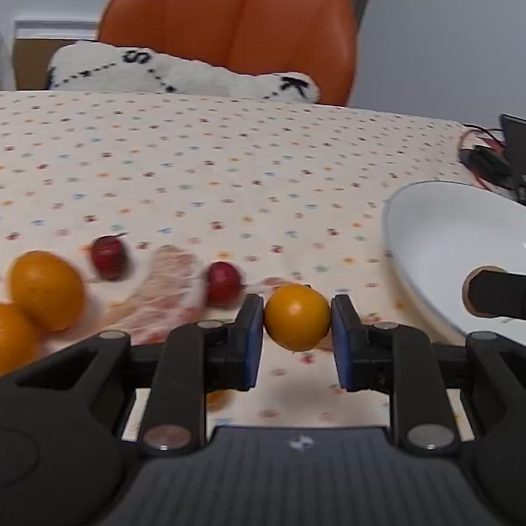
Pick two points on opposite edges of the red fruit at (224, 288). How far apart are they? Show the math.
Real size ≈ 2.6 cm
Opposite edges: (224, 261), (224, 307)
Size in pixels = 307 - 261 = 46 px
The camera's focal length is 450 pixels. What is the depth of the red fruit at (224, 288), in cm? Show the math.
Distance from the camera = focal length × real size / size in pixels = 450 × 2.6 / 46 = 25.4 cm
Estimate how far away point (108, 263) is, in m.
0.237
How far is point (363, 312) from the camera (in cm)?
27.5
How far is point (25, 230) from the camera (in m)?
0.253
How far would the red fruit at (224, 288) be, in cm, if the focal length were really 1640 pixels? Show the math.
Distance from the camera = focal length × real size / size in pixels = 1640 × 2.6 / 46 = 92.7 cm
